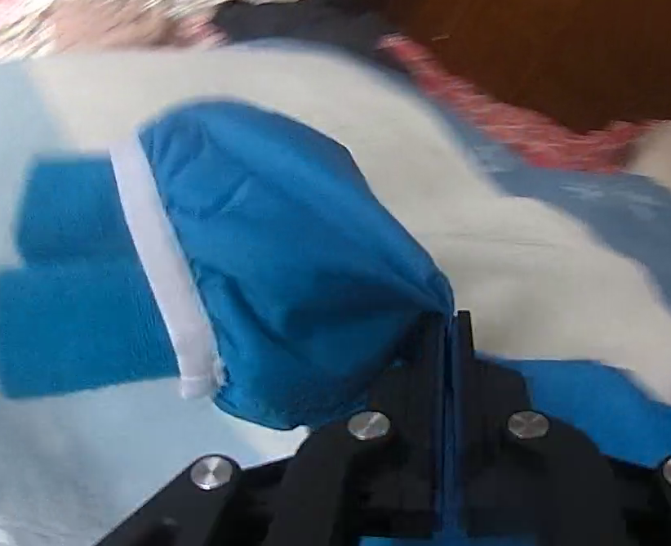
Am I right that point column 233, row 449 is closer to the camera than the point at column 297, row 259, or not?

No.

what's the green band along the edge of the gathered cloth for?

The band is white, not green, and it looks like trim between the gathered cloth and the two flat strips.

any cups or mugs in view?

No, none visible.

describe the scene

A black two-jaw gripper is pinching a bright blue fabric item with a white band and two flat blue strips. It's over a pale blue and cream cloth surface, with blurry red patterned fabric, some dark fabric and a brown surface behind.

What's the camera depth reading for point column 189, row 5?

About 106.1 centimeters.

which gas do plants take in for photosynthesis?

Carbon dioxide

